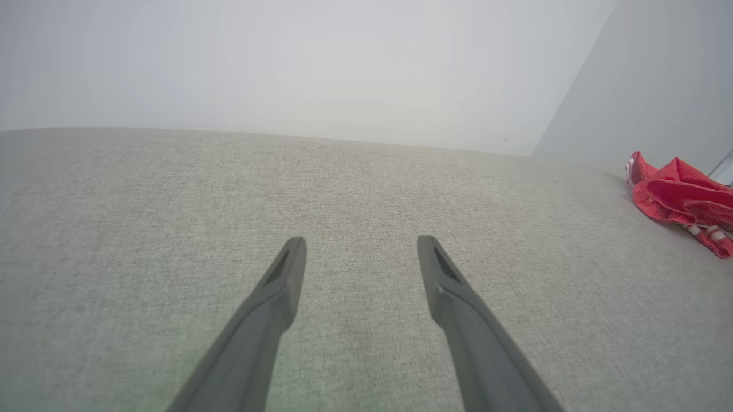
At what distance from the camera does point 485,210 appear?
A. 14 cm
B. 26 cm
Answer: B. 26 cm
For my depth test, please say which of point 450,298 and point 207,238 is the farther object.
A. point 450,298
B. point 207,238
Answer: B. point 207,238
How much distance separates the camera from point 566,128?
A. 134 cm
B. 270 cm
C. 542 cm
D. 67 cm
Answer: D. 67 cm
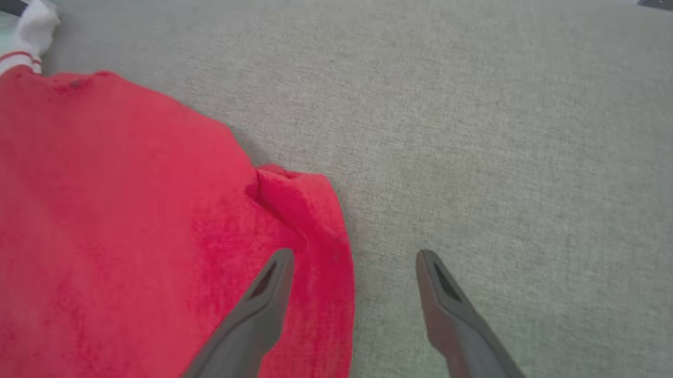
At what distance from the camera does point 81,141 appear?
A. 20 cm
B. 29 cm
Answer: A. 20 cm
For my depth test, please say which of point 77,48 and point 487,240 is the farther object.
A. point 487,240
B. point 77,48
Answer: B. point 77,48
How much distance separates the camera from point 24,220?
A. 18 cm
B. 43 cm
C. 28 cm
D. 66 cm
Answer: A. 18 cm
